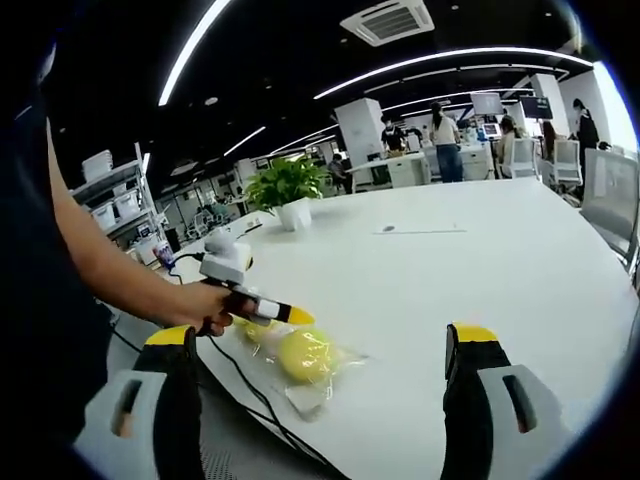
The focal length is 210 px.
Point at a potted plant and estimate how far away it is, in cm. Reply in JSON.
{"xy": [283, 189], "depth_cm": 81.6}
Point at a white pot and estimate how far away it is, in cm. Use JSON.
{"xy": [294, 214], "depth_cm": 90.4}
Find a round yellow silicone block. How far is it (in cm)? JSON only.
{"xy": [307, 352], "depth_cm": 24.4}
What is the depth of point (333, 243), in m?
0.68
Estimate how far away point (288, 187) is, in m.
0.84
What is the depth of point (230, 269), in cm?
26.3
